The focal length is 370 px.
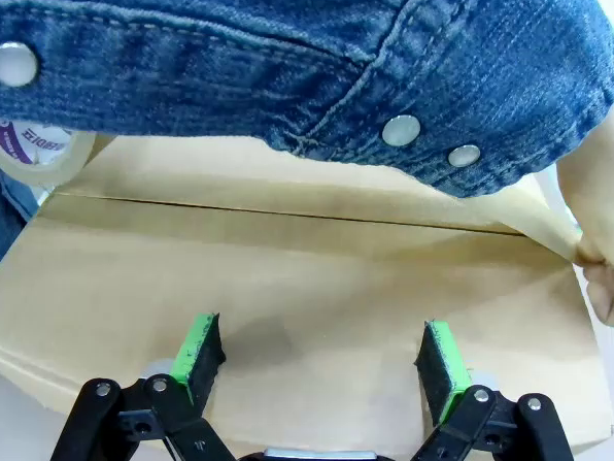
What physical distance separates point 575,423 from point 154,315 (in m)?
0.19

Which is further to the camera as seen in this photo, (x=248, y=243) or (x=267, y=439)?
(x=248, y=243)

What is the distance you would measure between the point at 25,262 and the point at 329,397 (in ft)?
0.60

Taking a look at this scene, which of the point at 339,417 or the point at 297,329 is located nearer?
the point at 339,417

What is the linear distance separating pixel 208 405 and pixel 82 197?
0.522 ft

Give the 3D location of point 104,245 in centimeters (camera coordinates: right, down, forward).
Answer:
(-10.7, 0.8, 17.8)

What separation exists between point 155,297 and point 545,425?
157mm

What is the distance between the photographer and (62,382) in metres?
0.13

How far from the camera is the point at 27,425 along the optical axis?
0.680 feet

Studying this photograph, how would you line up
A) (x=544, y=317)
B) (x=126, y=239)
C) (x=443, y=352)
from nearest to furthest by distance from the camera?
1. (x=443, y=352)
2. (x=544, y=317)
3. (x=126, y=239)

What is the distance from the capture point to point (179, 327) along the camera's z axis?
147 mm

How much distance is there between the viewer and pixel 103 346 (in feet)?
0.46

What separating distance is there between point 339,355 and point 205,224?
0.318 ft

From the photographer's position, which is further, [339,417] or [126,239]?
[126,239]

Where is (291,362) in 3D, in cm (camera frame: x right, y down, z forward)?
(-0.6, 5.1, 13.8)

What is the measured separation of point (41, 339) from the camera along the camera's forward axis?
0.465 feet

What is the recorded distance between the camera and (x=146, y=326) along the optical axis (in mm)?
147

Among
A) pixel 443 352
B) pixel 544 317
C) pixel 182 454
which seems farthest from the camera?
pixel 544 317

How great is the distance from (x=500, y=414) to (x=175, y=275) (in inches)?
5.77

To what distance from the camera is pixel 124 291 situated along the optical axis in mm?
161

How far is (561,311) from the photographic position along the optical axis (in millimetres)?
148

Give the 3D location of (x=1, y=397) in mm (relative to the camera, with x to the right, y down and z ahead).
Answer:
(-261, 142, 218)

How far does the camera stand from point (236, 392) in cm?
12.9
